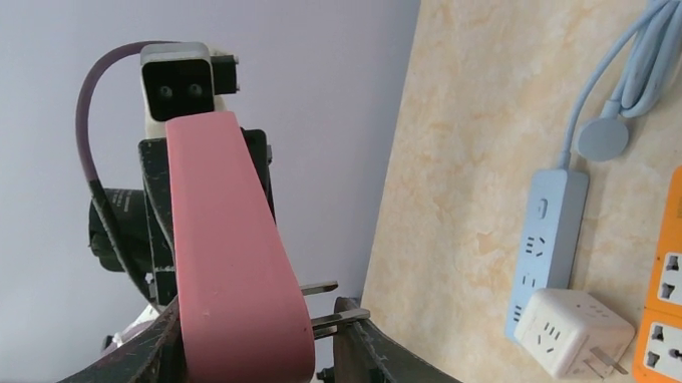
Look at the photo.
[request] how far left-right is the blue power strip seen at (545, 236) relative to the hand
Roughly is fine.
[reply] Right: 10 inches
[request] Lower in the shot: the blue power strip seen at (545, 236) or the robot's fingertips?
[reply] The robot's fingertips
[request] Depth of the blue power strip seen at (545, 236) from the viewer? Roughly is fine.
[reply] 16 inches
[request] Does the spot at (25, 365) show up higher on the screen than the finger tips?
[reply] No
